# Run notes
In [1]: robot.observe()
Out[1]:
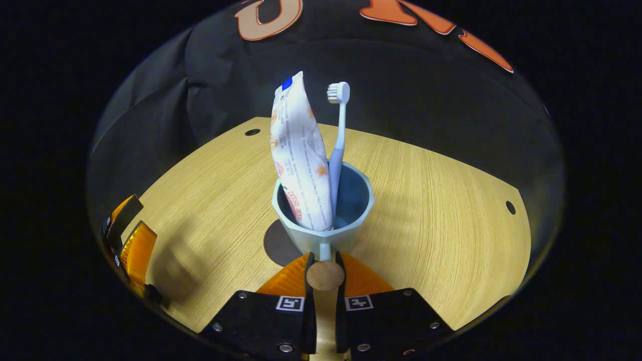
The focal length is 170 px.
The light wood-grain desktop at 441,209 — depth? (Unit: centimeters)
21.7cm.
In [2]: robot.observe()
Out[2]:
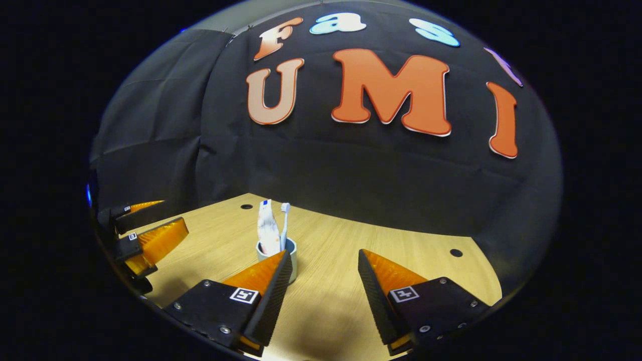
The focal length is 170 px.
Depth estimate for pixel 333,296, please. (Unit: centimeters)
24.1cm.
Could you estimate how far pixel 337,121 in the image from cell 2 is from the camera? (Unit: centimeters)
42.7cm.
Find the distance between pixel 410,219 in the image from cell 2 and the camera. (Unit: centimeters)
47.3cm.
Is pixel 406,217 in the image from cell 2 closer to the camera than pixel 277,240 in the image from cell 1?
No.
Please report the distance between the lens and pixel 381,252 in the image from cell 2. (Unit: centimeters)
38.3cm.
